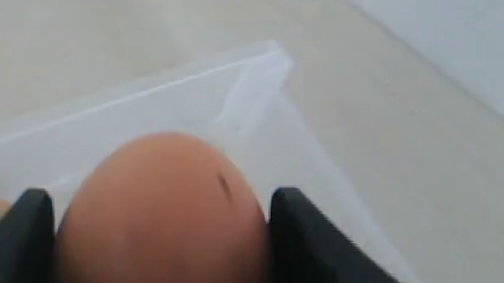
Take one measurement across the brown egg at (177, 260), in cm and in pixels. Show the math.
Actual size ≈ 3.7 cm
Edges: (54, 260), (268, 260)
Size in the image = 268 - 54 = 214 px
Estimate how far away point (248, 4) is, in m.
0.464
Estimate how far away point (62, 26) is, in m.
0.409
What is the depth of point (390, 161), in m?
0.394
